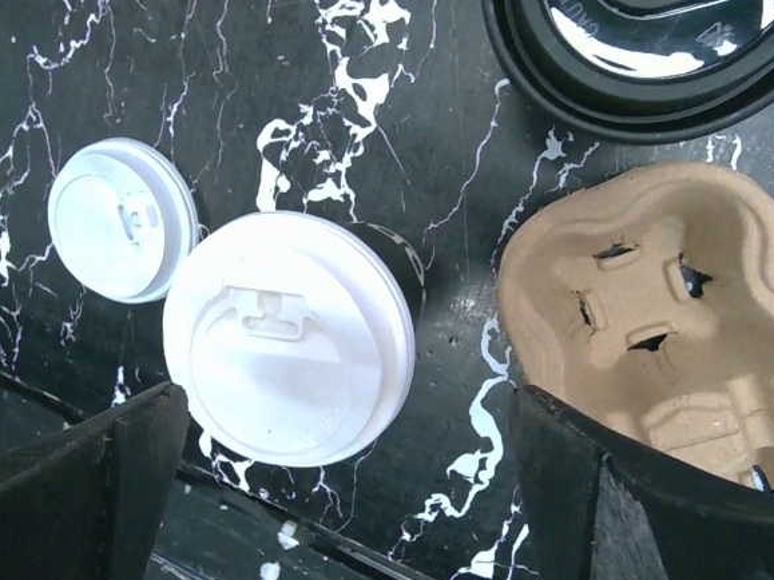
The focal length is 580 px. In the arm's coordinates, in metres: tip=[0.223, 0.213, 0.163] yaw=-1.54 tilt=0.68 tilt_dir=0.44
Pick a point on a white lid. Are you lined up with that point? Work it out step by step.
White lid: pixel (123, 221)
Where the gripper would land if lowered straight down: (382, 354)
Error right in the image ~ -0.172 m
Error up in the image ~ 0.031 m
Image right, in the arm's axes = (cos(yaw), sin(yaw)) = (cos(-1.54), sin(-1.54)) = (0.031, -1.000)
Image up, in the arm's axes = (-sin(yaw), cos(yaw)) = (1.000, 0.031)
Move = error right * image right + error up * image up = -0.172 * (0.031, -1.000) + 0.031 * (1.000, 0.031) = (0.026, 0.173) m
Goal = tip + move = (0.223, 0.213) + (0.026, 0.173) = (0.249, 0.386) m
Length of the move = sqrt(0.026**2 + 0.173**2) = 0.175 m
Lined up (within 0.02 m)? 0.175 >= 0.02, so no
